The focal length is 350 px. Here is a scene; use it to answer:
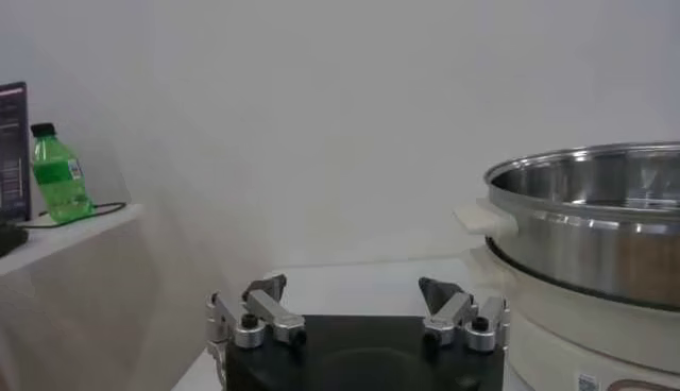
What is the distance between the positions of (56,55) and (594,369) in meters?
1.034

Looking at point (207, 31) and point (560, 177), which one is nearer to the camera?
point (560, 177)

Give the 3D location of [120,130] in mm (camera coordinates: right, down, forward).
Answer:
(-485, -146, 759)

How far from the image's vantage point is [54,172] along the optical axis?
1.907ft

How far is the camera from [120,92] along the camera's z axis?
734 mm

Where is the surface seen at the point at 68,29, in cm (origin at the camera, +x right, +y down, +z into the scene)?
(-56.7, -34.7, 71.7)

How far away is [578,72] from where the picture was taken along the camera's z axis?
574 mm

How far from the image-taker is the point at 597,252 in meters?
0.260

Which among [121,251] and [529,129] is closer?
[529,129]

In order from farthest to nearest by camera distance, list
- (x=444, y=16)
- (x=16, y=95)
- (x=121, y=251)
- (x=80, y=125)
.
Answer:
(x=121, y=251) → (x=80, y=125) → (x=16, y=95) → (x=444, y=16)

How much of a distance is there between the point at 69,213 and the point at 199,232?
24.9cm

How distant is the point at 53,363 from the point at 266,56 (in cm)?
108.1

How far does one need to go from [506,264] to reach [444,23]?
44.0 cm

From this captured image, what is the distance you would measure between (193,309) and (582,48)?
967 millimetres

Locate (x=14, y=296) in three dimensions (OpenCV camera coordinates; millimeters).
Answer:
(-904, 275, 956)

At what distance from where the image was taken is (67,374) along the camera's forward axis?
1013 mm

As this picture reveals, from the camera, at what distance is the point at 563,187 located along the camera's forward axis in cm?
44.1

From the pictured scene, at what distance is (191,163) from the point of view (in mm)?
749

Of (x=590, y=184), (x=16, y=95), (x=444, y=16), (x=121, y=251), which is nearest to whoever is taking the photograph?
(x=590, y=184)

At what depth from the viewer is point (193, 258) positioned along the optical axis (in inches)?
32.16

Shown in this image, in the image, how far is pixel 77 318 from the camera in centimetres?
94.0

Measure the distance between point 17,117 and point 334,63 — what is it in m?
0.606

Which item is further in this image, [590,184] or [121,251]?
[121,251]
